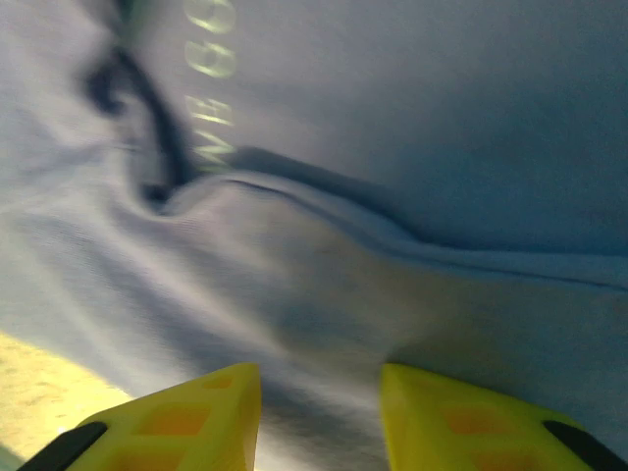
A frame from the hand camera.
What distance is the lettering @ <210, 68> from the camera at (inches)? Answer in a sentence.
Looking through the camera, the lettering @ <210, 68> is about 3.5 in away.
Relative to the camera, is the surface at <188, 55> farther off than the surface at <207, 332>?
no
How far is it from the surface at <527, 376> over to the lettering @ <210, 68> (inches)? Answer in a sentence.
Taking depth into account, the surface at <527, 376> and the lettering @ <210, 68> are 3.7 in apart.
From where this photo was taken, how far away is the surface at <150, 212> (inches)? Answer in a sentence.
The surface at <150, 212> is at a depth of 4.2 in.
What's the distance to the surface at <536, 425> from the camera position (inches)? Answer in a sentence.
The camera sees the surface at <536, 425> at a depth of 2.4 in.
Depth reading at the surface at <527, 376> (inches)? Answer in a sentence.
The estimated depth of the surface at <527, 376> from the camera is 2.9 in.
